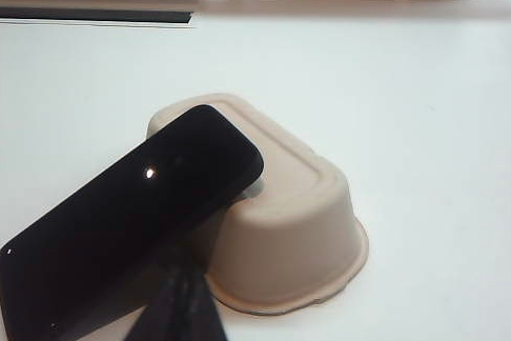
Question: Lateral offset, tool tip to the upturned beige pulp tray at (294, 242)? No need to be exact.
Answer: 4 centimeters to the right

Question: how far is the upturned beige pulp tray at (294, 242) in front of gripper along the direction its pointing
No need to be exact.
Answer: 12 centimeters

Question: whats the distance gripper tips -> the phone at (125, 226)
No need to be exact.
Answer: 19 centimeters

